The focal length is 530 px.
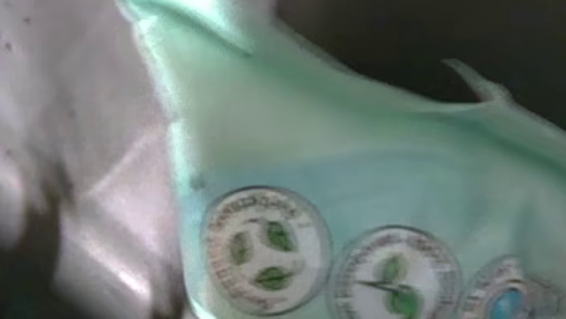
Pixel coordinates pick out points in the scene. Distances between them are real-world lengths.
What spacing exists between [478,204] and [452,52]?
24 mm

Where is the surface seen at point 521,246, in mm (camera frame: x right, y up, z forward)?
(36, -13, 76)

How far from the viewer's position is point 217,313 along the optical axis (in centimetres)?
7.8

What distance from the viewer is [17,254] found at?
124 millimetres

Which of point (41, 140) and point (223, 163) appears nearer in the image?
point (223, 163)

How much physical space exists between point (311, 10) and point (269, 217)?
3.4 centimetres

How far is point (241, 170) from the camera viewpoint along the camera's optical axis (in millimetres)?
77

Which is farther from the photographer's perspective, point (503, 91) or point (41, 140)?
point (41, 140)

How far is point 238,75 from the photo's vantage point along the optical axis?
0.081 metres

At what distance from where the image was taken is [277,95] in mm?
79

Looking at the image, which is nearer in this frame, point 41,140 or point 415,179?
point 415,179

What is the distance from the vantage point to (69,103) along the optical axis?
10.7cm

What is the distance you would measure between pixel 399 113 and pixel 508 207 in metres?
0.022

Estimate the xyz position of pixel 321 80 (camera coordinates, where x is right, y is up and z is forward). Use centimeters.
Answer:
(0.6, 1.2, 7.8)

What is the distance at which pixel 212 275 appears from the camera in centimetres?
7.7

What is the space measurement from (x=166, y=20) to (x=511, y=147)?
0.189ft

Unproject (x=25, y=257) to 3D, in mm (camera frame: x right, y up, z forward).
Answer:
(-56, -22, 124)

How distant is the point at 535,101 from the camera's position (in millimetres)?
80

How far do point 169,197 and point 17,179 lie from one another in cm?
3.5

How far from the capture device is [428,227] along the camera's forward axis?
0.237ft
